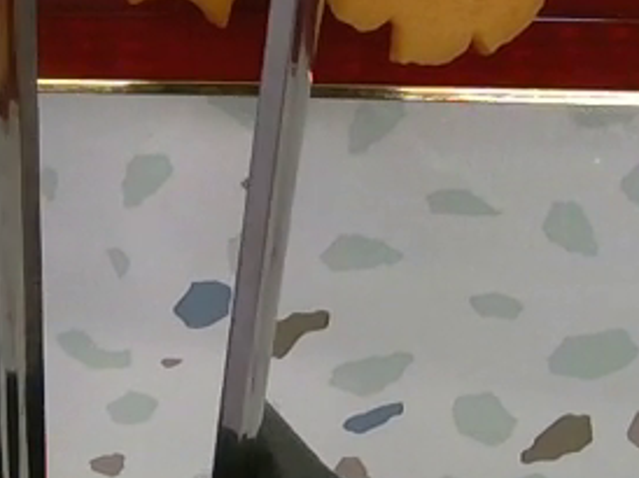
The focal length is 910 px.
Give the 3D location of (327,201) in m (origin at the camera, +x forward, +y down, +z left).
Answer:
(0.201, -0.008, -0.001)

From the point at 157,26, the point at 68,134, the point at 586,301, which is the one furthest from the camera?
the point at 586,301

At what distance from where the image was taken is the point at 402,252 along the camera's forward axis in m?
0.209

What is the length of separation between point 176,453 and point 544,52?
0.465 feet

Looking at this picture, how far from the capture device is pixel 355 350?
22.4 centimetres

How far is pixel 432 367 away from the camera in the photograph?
22.6cm

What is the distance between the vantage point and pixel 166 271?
0.696 ft

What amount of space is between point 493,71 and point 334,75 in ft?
0.090

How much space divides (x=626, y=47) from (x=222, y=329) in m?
0.108

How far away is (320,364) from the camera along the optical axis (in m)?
0.226

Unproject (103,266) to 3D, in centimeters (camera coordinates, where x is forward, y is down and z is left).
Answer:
(21.2, 0.7, 5.1)

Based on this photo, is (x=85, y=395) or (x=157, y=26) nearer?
(x=157, y=26)

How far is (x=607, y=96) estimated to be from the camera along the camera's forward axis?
165mm

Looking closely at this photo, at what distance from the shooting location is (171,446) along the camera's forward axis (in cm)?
24.3

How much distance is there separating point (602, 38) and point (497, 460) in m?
0.116

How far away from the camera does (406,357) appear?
22.5cm

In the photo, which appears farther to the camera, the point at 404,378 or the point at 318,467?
the point at 404,378

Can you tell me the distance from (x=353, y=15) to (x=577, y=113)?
0.060 metres

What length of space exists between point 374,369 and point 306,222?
0.045 metres

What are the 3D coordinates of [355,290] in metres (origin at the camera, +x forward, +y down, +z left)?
(0.214, 0.012, -0.008)

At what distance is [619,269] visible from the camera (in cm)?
21.0

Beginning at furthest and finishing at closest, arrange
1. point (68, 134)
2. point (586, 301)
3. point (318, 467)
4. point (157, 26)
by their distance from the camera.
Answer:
point (586, 301), point (68, 134), point (157, 26), point (318, 467)
